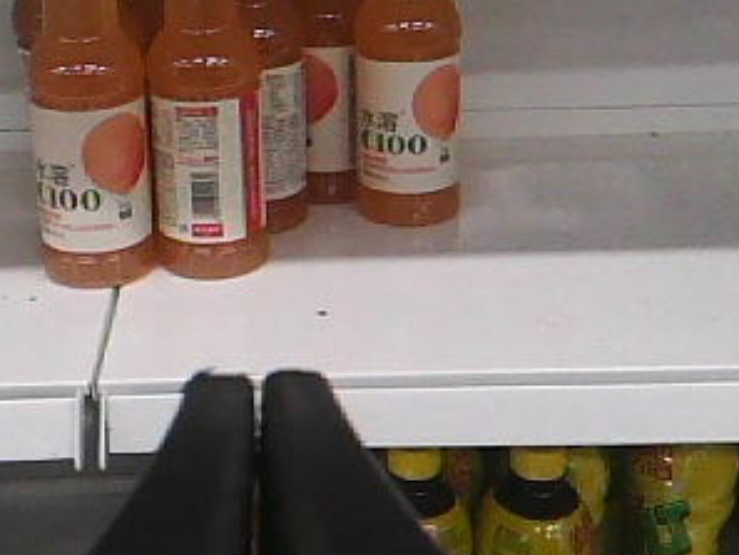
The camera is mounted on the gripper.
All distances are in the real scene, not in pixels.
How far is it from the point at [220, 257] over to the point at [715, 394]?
26.2 centimeters.
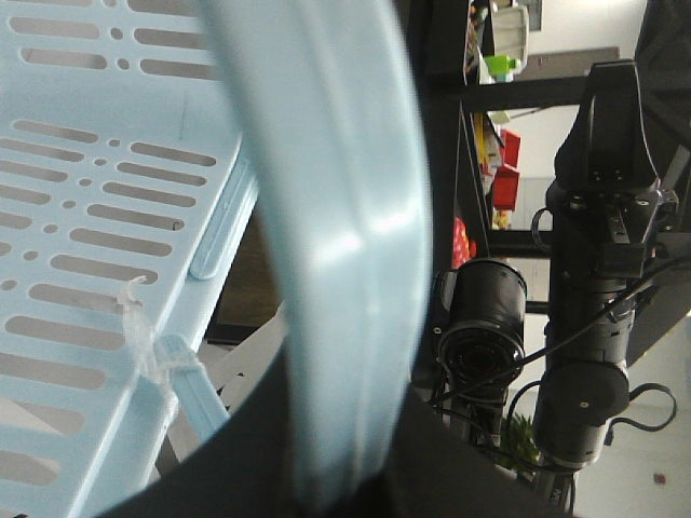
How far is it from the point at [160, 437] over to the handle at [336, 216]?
18.5 centimeters.
